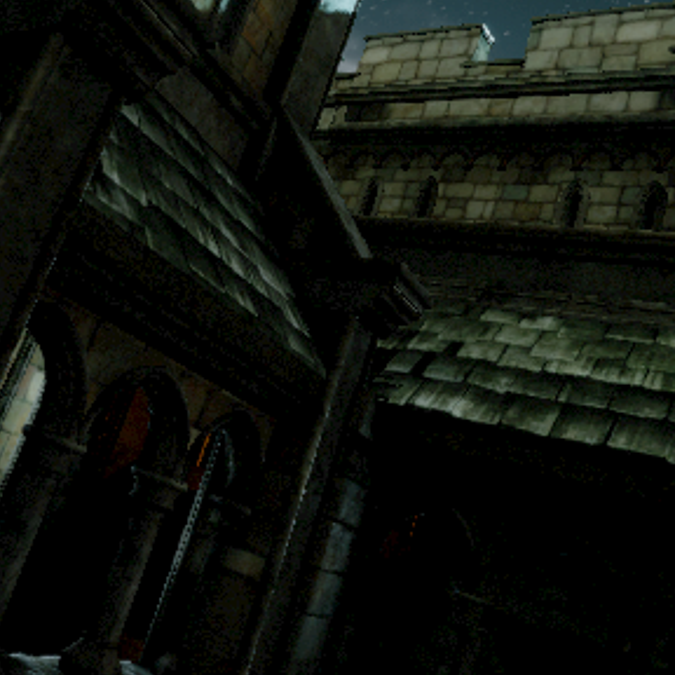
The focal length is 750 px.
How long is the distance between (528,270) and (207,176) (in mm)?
3456

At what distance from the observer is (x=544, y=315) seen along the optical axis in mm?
6869

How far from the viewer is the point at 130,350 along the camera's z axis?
4.25 meters

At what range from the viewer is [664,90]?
10882 mm

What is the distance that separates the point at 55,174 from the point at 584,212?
914cm

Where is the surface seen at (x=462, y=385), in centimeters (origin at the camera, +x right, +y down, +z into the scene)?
(92, 34, 602)

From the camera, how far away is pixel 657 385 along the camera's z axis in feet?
18.9

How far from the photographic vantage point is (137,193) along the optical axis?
13.3 ft

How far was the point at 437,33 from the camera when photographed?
513 inches

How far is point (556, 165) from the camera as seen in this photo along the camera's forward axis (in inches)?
450

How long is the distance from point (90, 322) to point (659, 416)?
150 inches

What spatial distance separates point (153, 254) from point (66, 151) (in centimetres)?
86

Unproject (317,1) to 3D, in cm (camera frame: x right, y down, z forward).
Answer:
(-22, -327, 705)

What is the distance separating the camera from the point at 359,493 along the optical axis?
597cm

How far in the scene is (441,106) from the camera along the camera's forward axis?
12405 millimetres

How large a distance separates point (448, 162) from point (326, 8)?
5366 millimetres

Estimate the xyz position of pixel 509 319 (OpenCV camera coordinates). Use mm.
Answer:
(1454, -191, 6846)
